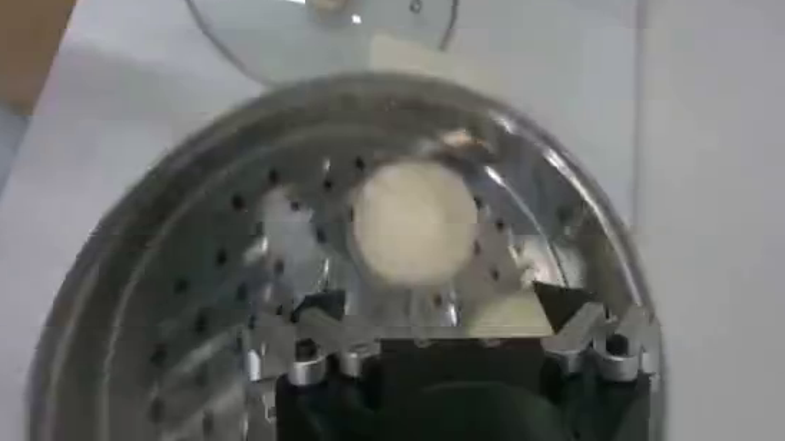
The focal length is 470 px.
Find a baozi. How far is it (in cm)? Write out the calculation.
Location: (413, 218)
Edges: (416, 159), (416, 285)
Apparent size = 285 − 159 = 126 px
Physical size ≈ 7.3 cm
Depth = focal length × physical size ÷ apparent size = 470 × 7.3 ÷ 126 = 27.2 cm
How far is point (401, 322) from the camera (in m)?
0.286
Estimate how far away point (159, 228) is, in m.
0.247
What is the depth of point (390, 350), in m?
0.131
